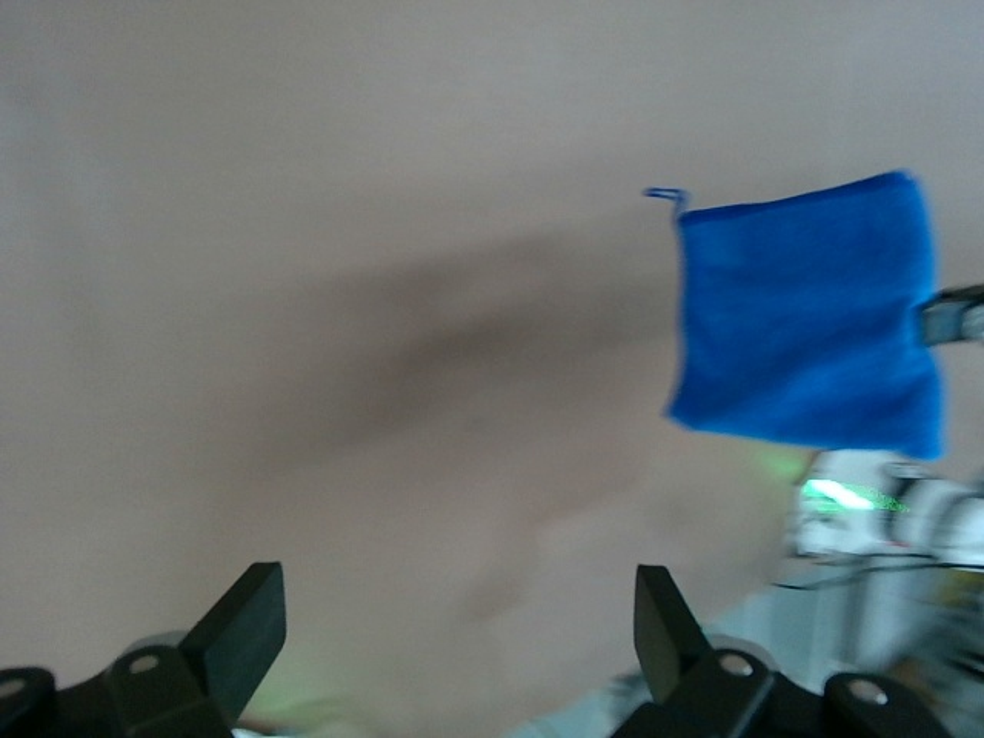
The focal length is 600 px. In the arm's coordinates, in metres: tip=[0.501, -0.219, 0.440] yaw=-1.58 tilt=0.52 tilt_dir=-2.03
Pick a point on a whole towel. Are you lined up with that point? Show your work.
Whole towel: pixel (807, 285)
Spot straight below the gripper: (260, 316)
Offset right in the picture ≈ 0.336 m
Offset up in the picture ≈ 0.040 m
Picture right, in the arm's axes = (cos(yaw), sin(yaw)) = (cos(-1.58), sin(-1.58)) = (-0.009, -1.000)
Picture up, in the arm's axes = (-sin(yaw), cos(yaw)) = (1.000, -0.009)
Move = offset right × picture right + offset up × picture up = 0.336 × (-0.009, -1.000) + 0.040 × (1.000, -0.009) = (0.037, -0.336) m
Target = tip + move = (0.501, -0.219) + (0.037, -0.336) = (0.538, -0.555) m
Length of the move = √(0.037² + (-0.336)²) = 0.338 m
Lined up (within 0.02 m)? 0.338 ≥ 0.02, so no
